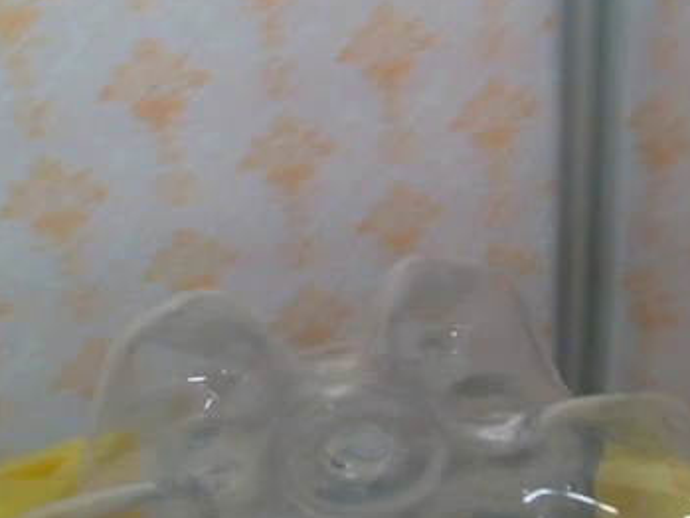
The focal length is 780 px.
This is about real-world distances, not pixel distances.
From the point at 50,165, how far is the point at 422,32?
9.36 inches

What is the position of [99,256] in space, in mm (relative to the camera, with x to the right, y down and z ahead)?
(-151, -3, 483)

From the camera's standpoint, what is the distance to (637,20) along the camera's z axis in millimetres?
463

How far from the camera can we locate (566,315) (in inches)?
23.19

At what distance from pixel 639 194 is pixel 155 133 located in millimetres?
316

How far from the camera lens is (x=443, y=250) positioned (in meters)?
0.554

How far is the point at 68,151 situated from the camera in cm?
44.9

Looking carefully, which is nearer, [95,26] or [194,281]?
[95,26]

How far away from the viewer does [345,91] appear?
480mm

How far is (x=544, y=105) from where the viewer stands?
524 mm

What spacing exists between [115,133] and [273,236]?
12.1 cm

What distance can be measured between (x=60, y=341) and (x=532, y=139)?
0.342 m

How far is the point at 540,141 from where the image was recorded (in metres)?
0.537

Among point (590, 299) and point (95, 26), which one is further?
point (590, 299)

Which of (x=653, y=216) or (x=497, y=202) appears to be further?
(x=497, y=202)

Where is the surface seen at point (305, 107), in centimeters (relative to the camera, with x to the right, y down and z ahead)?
(-2.4, -9.5, 47.8)

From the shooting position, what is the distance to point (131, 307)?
50.5cm
